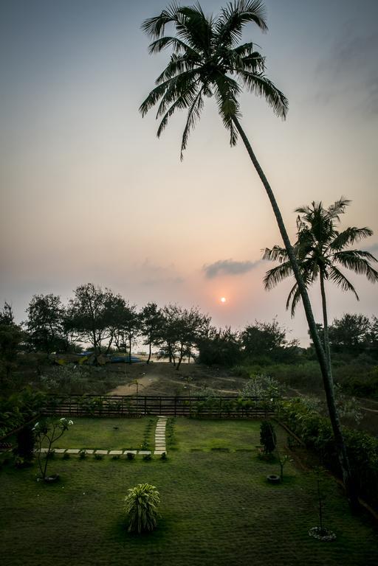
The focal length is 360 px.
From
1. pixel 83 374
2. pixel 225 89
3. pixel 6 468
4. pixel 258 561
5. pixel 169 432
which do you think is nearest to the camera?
pixel 258 561

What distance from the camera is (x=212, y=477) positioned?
13.7m

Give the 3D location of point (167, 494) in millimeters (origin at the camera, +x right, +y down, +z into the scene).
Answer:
(-732, 7135, 11992)

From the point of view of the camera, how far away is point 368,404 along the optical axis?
27875 millimetres

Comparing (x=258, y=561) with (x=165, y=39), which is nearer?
(x=258, y=561)

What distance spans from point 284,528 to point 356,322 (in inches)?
2066

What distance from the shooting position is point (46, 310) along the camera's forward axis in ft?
170

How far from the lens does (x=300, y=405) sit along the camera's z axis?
21.2 meters

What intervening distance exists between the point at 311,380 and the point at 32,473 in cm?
2947

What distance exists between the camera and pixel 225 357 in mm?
49750

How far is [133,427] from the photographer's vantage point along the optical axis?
838 inches

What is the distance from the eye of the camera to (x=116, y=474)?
544 inches

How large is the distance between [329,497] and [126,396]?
16.4 metres

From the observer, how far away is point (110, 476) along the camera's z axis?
44.6 ft

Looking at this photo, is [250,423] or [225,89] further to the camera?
[250,423]

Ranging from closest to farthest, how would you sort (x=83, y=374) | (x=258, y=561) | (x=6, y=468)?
(x=258, y=561) → (x=6, y=468) → (x=83, y=374)

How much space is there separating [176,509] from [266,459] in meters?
6.09

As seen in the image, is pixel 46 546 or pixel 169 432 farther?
pixel 169 432

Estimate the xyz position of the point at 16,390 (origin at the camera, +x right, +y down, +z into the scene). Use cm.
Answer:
(-1336, 838, 2766)

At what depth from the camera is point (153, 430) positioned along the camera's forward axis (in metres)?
20.6

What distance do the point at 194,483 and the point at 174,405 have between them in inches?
453

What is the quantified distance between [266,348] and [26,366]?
108 feet

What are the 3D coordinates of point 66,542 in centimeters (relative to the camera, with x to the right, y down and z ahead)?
(-308, 657, 901)
